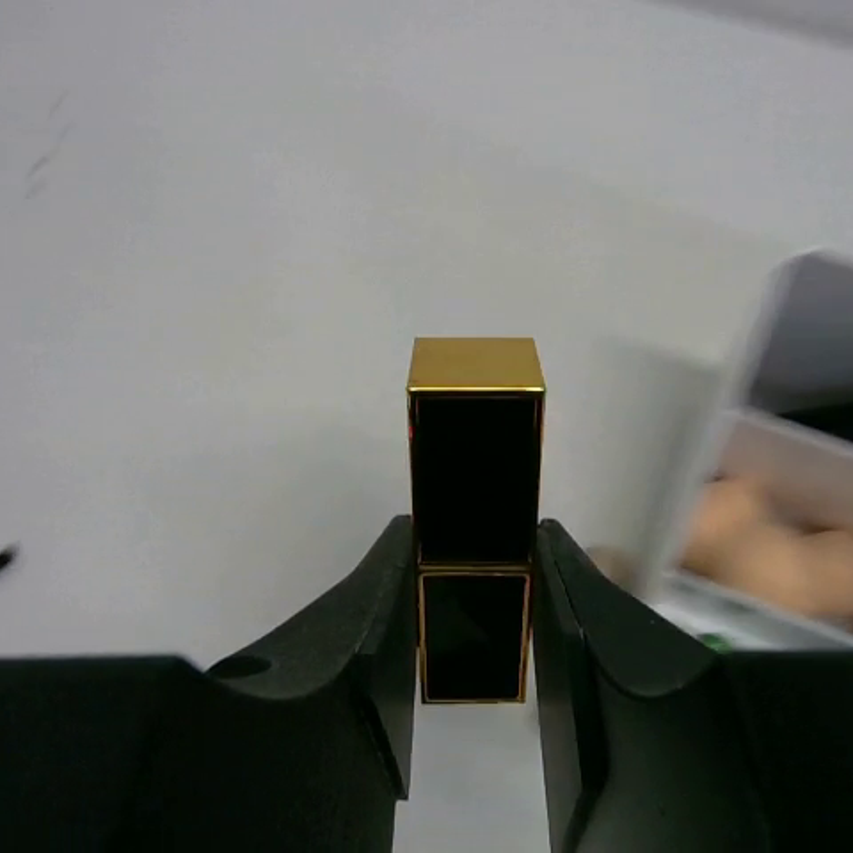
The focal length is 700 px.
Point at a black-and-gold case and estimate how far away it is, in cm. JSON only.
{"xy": [477, 471], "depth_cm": 12.1}
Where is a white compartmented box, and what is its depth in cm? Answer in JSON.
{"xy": [832, 329], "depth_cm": 23.2}
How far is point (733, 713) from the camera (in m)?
0.04
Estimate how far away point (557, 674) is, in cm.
9.4
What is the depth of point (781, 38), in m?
0.37
